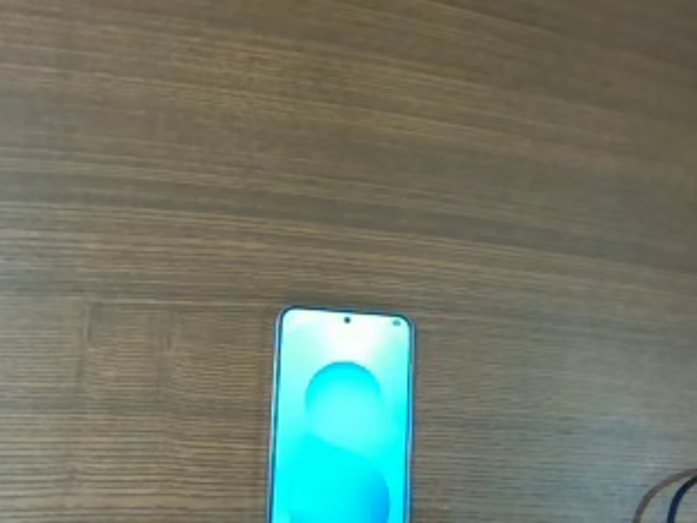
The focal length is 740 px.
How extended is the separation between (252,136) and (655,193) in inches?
9.68

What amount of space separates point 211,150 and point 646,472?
11.76 inches

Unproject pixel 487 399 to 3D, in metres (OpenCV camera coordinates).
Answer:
(0.075, 0.075, 0.392)

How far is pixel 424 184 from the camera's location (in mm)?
406

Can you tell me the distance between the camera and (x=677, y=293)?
0.44 meters

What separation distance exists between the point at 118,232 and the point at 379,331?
0.14 m

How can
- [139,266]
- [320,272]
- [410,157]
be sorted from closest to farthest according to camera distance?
1. [139,266]
2. [320,272]
3. [410,157]

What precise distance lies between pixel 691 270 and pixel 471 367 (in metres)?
0.16

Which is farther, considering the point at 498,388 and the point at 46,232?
the point at 498,388

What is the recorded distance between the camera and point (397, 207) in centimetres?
39.8

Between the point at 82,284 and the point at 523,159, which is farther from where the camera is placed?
the point at 523,159

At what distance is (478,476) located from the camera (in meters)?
0.38

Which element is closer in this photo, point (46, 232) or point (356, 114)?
point (46, 232)

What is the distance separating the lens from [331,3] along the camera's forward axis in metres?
0.41

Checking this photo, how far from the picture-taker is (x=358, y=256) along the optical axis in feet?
1.27

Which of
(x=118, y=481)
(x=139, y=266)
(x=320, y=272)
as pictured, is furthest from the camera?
(x=320, y=272)

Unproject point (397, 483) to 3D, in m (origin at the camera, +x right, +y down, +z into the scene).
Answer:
(0.024, 0.111, 0.359)

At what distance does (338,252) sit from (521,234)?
0.11m

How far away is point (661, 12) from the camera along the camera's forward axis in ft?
1.57

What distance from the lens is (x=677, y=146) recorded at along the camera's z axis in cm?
46.2

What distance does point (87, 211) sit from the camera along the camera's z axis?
0.35 meters

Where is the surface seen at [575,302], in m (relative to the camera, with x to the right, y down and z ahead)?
(0.129, 0.024, 0.420)

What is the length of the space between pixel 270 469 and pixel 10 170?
0.614 feet
